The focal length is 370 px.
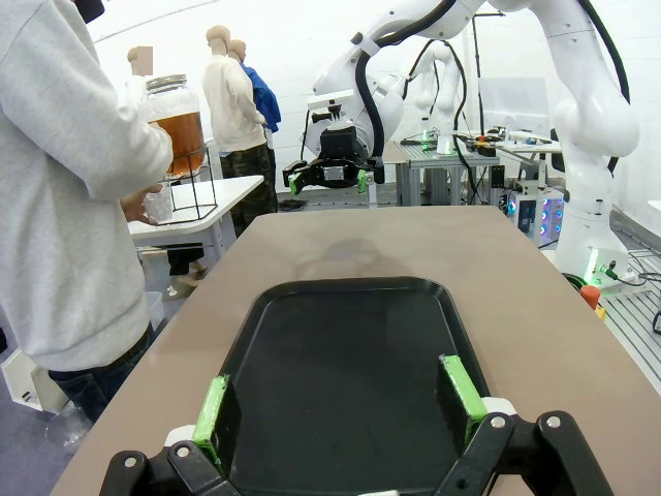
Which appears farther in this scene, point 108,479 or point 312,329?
point 312,329

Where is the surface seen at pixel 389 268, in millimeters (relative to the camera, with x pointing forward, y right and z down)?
(595, 82, 0)

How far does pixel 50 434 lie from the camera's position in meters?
1.03

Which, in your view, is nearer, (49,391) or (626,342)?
(626,342)

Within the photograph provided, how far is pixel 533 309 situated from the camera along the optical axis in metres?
0.45

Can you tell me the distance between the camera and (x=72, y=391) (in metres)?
0.45

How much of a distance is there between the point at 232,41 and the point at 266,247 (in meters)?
2.13

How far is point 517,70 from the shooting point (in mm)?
3516

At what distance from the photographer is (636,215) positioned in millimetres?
2581

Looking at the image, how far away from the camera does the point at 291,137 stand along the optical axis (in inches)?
151.93

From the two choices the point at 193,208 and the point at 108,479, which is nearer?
the point at 108,479

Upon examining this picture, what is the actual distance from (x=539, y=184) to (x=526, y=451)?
2.85 meters

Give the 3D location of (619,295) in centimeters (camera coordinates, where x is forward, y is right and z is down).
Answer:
(63.7, 59.8, 5.7)

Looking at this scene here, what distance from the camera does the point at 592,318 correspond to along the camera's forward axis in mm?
417

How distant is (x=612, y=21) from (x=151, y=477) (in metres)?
3.98

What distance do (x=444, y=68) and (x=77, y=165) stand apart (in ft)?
7.67

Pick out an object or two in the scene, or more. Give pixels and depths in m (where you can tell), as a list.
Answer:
- cup (158, 204)
- jar (178, 129)
- black tray (352, 361): 0.399 m

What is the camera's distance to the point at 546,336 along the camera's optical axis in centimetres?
39.9
